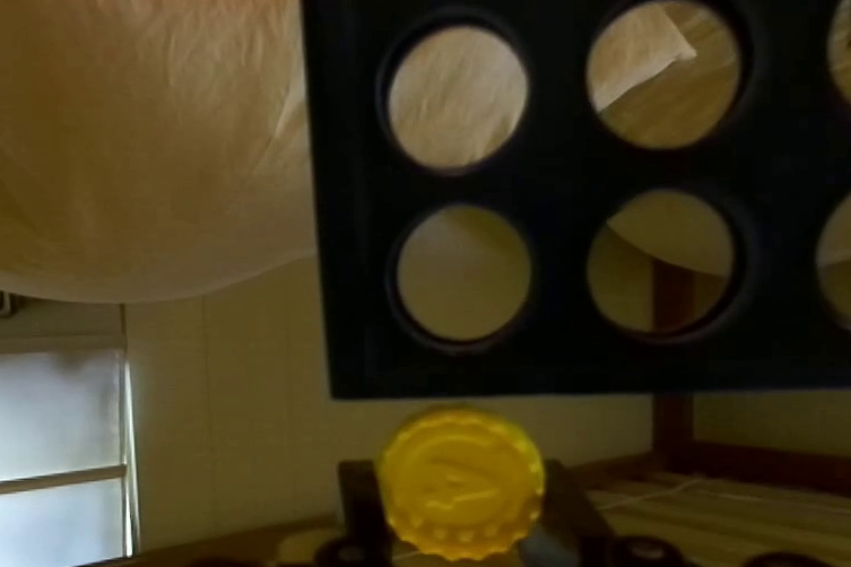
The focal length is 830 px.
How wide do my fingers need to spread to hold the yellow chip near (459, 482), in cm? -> 3.1 centimeters
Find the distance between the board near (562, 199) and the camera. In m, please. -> 0.140 meters
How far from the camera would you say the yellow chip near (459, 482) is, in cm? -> 15.7 centimeters
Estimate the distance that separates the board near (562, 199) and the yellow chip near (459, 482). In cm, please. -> 5.4 centimeters
